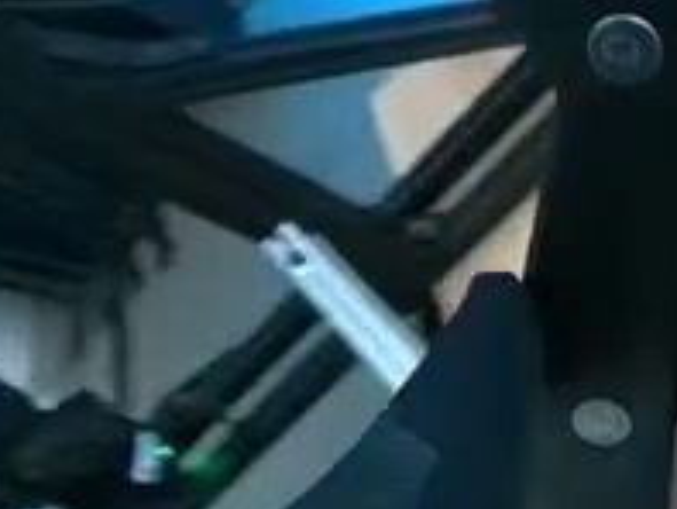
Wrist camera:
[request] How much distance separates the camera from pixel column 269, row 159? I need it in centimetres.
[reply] 59.0 centimetres.
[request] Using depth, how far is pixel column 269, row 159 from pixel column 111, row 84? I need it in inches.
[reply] 3.8 inches.
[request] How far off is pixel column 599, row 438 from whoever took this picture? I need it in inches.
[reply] 4.0 inches.
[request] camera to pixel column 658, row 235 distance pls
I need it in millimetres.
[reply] 94 millimetres.
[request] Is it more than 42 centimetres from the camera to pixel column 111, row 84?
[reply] Yep.
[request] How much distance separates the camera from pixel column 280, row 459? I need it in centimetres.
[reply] 70.7 centimetres.
